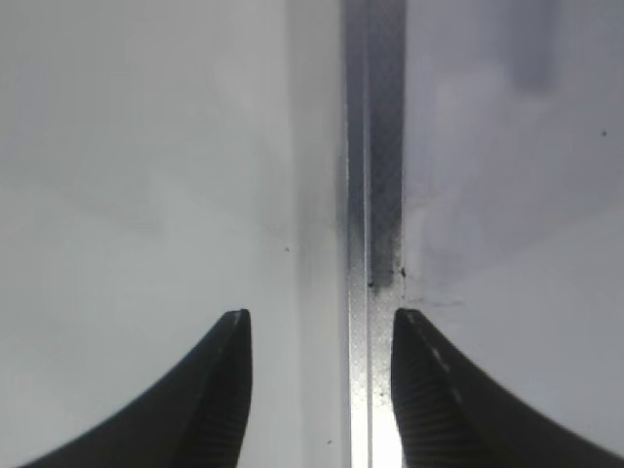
Give me the depth of the point at (x=85, y=361).
172 millimetres
Does the camera see the point at (x=421, y=364) from a shorter distance than the point at (x=378, y=347)? Return a boolean.
true
Checking: how far is the point at (x=384, y=245) from my camera right now?
155 millimetres
What's the camera's distance to the point at (x=342, y=312)?
164 millimetres
Estimate the camera's range to the point at (x=104, y=267).
163 millimetres
Please tell me the depth of the point at (x=389, y=250) as seen from the camera.
155 millimetres
How far do you reckon the point at (x=384, y=245) is from the point at (x=378, y=347)?
36 millimetres
What's the straight distance from the point at (x=421, y=364) over to the point at (x=104, y=267)?
116 millimetres
